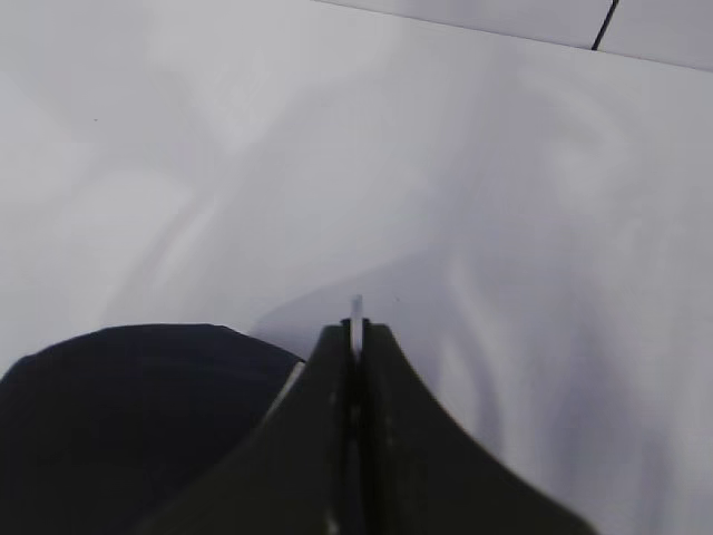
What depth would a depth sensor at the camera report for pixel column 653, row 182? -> Roughly 13.4 in.
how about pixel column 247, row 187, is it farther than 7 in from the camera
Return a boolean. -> True
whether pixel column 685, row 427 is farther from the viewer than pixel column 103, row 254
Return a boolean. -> False
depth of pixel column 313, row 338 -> Roughly 12.8 in.
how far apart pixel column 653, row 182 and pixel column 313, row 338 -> Roughly 9.0 in.
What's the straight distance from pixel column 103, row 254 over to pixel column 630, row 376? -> Roughly 12.9 in.
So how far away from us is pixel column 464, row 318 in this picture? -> Roughly 12.7 in.
